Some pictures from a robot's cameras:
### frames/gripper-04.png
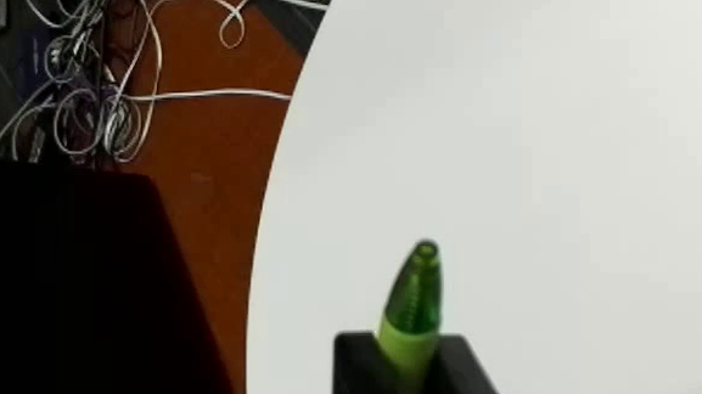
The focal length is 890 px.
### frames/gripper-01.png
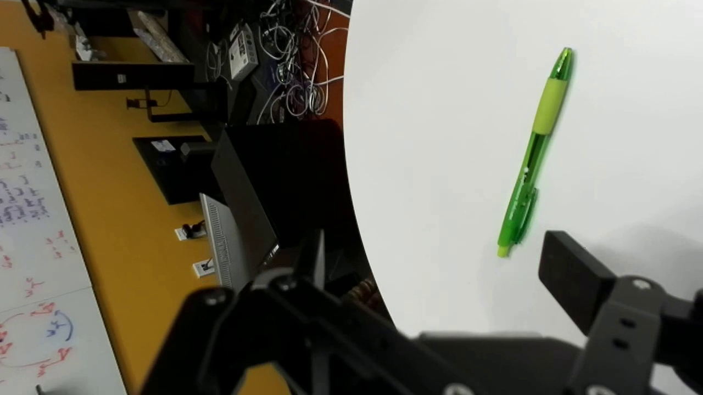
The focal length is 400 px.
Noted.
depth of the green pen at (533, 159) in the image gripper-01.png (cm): 24.6
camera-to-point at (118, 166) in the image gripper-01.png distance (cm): 203.4
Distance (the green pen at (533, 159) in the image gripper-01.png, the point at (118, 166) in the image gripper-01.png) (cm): 221.4
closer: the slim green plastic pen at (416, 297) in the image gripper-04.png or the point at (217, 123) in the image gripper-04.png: slim green plastic pen at (416, 297) in the image gripper-04.png
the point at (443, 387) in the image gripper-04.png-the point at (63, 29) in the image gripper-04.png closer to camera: point at (443, 387) in the image gripper-04.png
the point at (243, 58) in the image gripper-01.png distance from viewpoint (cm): 204.0
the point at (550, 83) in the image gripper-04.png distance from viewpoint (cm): 34.3
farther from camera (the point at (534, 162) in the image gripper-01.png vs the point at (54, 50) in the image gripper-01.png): point at (54, 50) in the image gripper-01.png
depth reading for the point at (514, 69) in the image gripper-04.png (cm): 35.3
